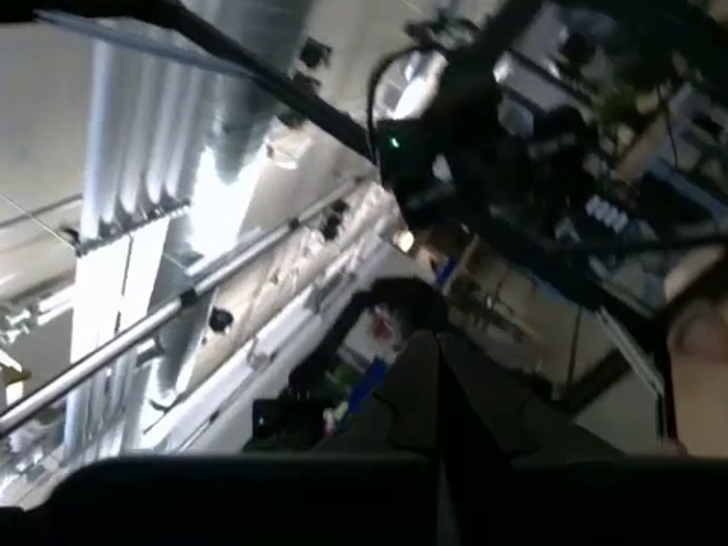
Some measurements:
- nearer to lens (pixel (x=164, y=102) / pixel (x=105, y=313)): pixel (x=164, y=102)
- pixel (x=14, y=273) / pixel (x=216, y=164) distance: 4.3 ft
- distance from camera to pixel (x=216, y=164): 10.9 ft
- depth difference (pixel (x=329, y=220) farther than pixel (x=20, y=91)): 9.2 ft
